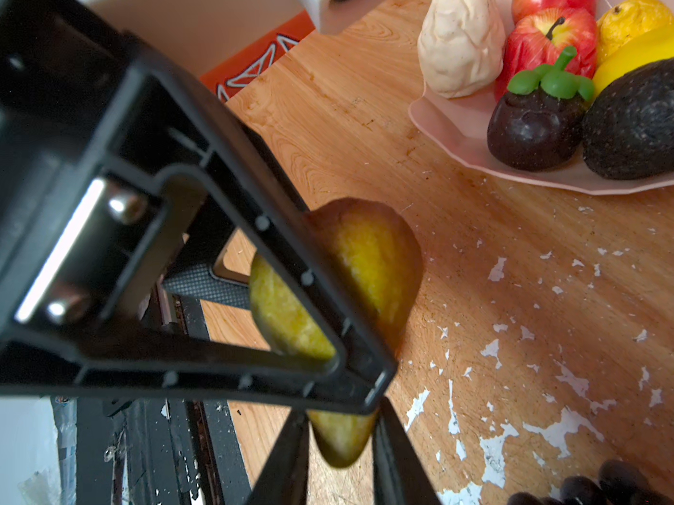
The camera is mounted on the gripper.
How far from the camera would you say pixel (x=326, y=145) is? Answer in cm. A rough figure will do.
Pixel (x=326, y=145) sits about 38 centimeters away.
Need the farther of pixel (x=474, y=43) and pixel (x=467, y=101) from the camera.
Pixel (x=467, y=101) sits farther back.
Range to pixel (x=435, y=96)? Answer in cm. A rough figure will do.
Roughly 27 centimeters from the viewpoint.
What is the depth value of pixel (x=559, y=280)? Answer in cm. A rough figure will do.
The depth is 22 centimeters.
At what distance from the camera does pixel (x=501, y=392) appear? Answer in cm. A rough figure will do.
Depth: 21 centimeters.
how far pixel (x=467, y=101) from pixel (x=501, y=392)
Answer in cm. A rough figure will do.
My estimate is 22 centimeters.
